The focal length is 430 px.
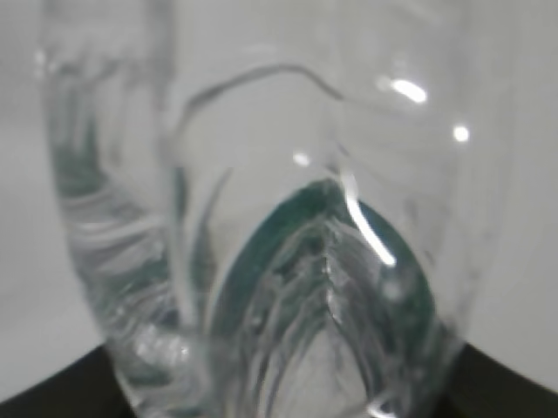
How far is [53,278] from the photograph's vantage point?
0.242 m

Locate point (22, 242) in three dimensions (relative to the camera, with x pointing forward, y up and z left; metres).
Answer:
(0.219, -0.025, 0.131)

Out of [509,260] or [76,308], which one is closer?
[76,308]

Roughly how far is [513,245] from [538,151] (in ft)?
0.270

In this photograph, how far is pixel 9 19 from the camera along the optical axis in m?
0.200

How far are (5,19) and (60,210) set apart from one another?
9.9 centimetres

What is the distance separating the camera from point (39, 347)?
0.237 metres

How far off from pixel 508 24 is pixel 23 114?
1.229 ft

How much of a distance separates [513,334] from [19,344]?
0.342m

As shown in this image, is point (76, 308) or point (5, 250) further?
point (76, 308)

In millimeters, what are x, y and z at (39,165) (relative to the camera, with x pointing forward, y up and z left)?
(226, 14, 126)

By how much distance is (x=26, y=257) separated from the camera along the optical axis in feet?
0.732

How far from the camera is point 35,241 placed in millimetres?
227

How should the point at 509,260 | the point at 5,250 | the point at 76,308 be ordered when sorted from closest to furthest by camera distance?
the point at 5,250, the point at 76,308, the point at 509,260

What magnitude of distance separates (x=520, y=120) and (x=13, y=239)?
1.233ft

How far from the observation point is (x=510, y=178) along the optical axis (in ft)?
1.145

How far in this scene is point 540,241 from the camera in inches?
13.42

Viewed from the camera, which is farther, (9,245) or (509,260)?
(509,260)

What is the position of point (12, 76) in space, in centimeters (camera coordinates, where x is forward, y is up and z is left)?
(20.5, 5.6, 12.8)

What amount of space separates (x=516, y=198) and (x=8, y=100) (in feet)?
1.162

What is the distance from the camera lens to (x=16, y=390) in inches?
8.78

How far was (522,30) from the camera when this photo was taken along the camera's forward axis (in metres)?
0.366

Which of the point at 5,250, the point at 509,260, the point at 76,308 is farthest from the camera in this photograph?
the point at 509,260
